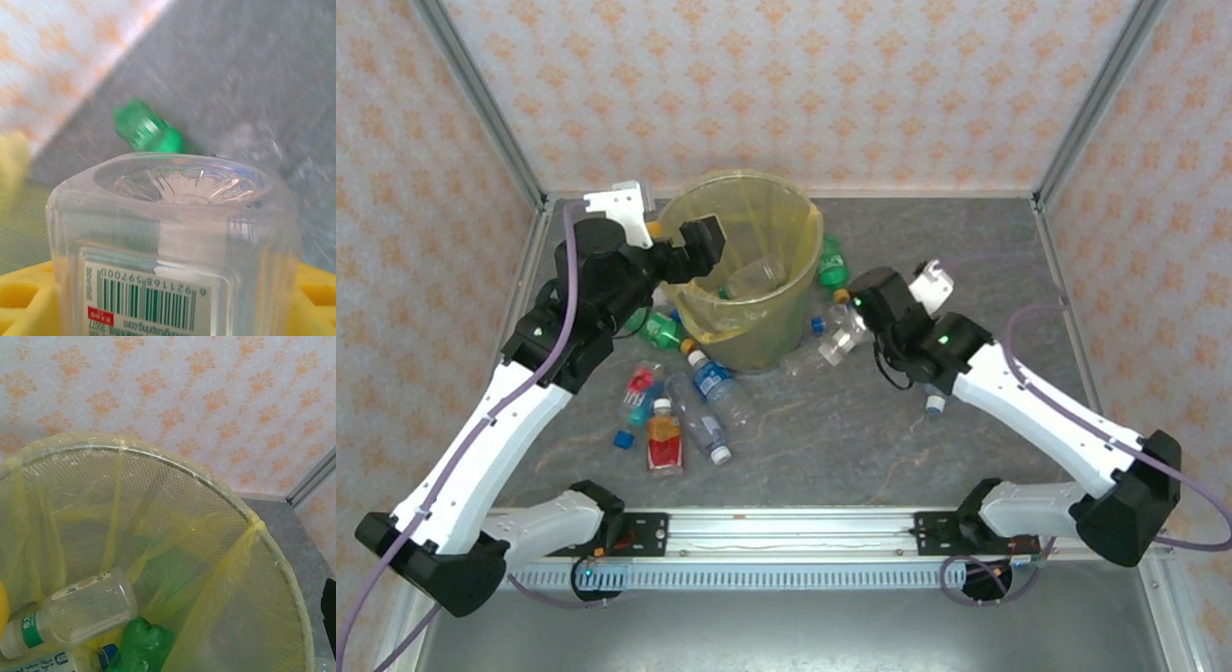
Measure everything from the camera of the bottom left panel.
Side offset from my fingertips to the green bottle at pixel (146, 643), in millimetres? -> left by 18
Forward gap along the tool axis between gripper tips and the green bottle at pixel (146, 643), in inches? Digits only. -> 7
